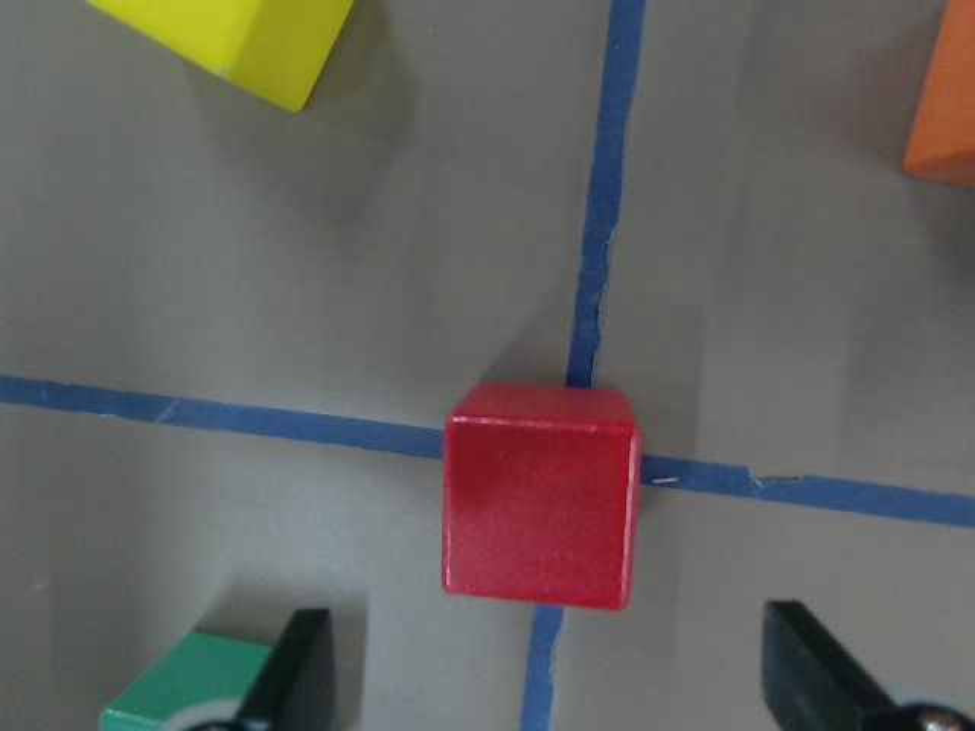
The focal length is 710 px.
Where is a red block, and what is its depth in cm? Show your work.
Position in the image: (540, 460)
Opposite edges: (445, 490), (638, 501)
Apparent size = sqrt((638 - 445)^2 + (501 - 490)^2) = 193 px
Real size: about 5.0 cm
Depth = focal length * real size / apparent size = 710 * 5.0 / 193 = 18.4 cm
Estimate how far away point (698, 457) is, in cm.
22.2
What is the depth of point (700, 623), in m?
0.230
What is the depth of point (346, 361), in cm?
23.3
